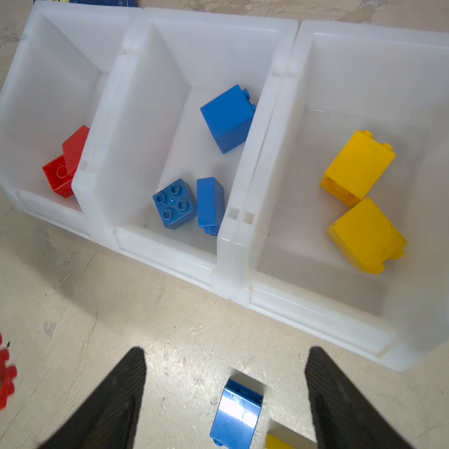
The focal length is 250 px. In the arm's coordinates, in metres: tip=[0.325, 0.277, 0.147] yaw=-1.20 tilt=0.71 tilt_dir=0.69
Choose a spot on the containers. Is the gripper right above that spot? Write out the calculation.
Containers: at (291, 47)
Spot straight below the gripper: (262, 314)
Error right in the image ≈ 0.032 m
Error up in the image ≈ 0.163 m
Image right, in the arm's axes = (cos(yaw), sin(yaw)) = (cos(-1.20), sin(-1.20)) = (0.362, -0.932)
Image up, in the arm's axes = (-sin(yaw), cos(yaw)) = (0.932, 0.362)
Move = error right * image right + error up * image up = 0.032 * (0.362, -0.932) + 0.163 * (0.932, 0.362) = (0.164, 0.029) m
Target = tip + move = (0.325, 0.277) + (0.164, 0.029) = (0.489, 0.306) m
Length of the move = sqrt(0.164^2 + 0.029^2) = 0.167 m
Lined up (within 0.02 m)? 0.167 >= 0.02, so no
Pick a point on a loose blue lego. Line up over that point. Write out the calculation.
Loose blue lego: at (236, 412)
Spot straight below the gripper: (262, 314)
Error right in the image ≈ -0.021 m
Error up in the image ≈ -0.069 m
Image right, in the arm's axes = (cos(yaw), sin(yaw)) = (cos(-1.20), sin(-1.20)) = (0.362, -0.932)
Image up, in the arm's axes = (-sin(yaw), cos(yaw)) = (0.932, 0.362)
Move = error right * image right + error up * image up = -0.021 * (0.362, -0.932) + (-0.069) * (0.932, 0.362) = (-0.072, -0.005) m
Target = tip + move = (0.325, 0.277) + (-0.072, -0.005) = (0.253, 0.272) m
Length of the move = sqrt((-0.072)^2 + (-0.005)^2) = 0.072 m
Already lined up (within 0.02 m)? 0.072 >= 0.02, so no
